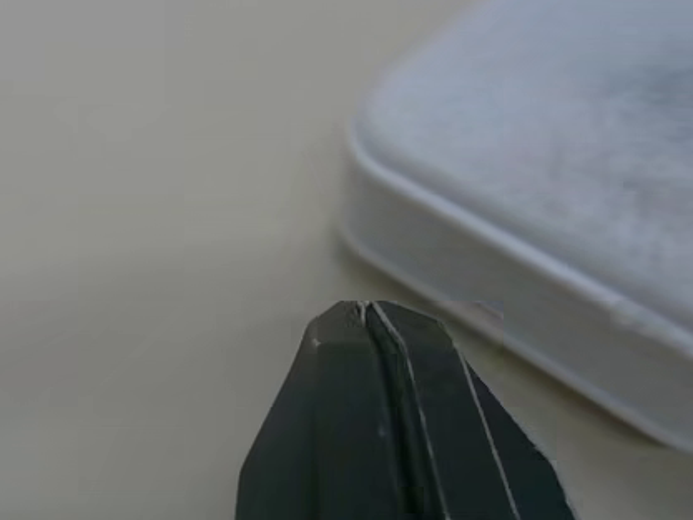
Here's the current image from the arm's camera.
Input: Judge whether the point at (x=677, y=343) lies more than 200 millimetres away from the camera.
Output: no
Input: Estimate the distance that separates the point at (x=399, y=444) and the point at (x=614, y=115). Answer in a sentence.
Output: The segment joining the point at (x=399, y=444) and the point at (x=614, y=115) has a length of 67 millimetres.
Input: Less than 60 millimetres between the lens and the point at (x=614, y=115)?
Output: no
Input: Determine the distance from the point at (x=627, y=218) to the point at (x=677, y=343). Answer in a sentence.
Output: The point at (x=627, y=218) and the point at (x=677, y=343) are 18 millimetres apart.
Input: Tell me the distance from the viewpoint to the point at (x=399, y=444). Answer in a sentence.
Output: The point at (x=399, y=444) is at a depth of 61 millimetres.
Input: Next, the distance between the point at (x=619, y=82) and the point at (x=632, y=65). Answer in a sentence.
Output: Measured point to point, the point at (x=619, y=82) and the point at (x=632, y=65) are 5 millimetres apart.
Input: Camera distance of the point at (x=632, y=65)? Answer in a sentence.
Output: The distance from the camera to the point at (x=632, y=65) is 109 millimetres.
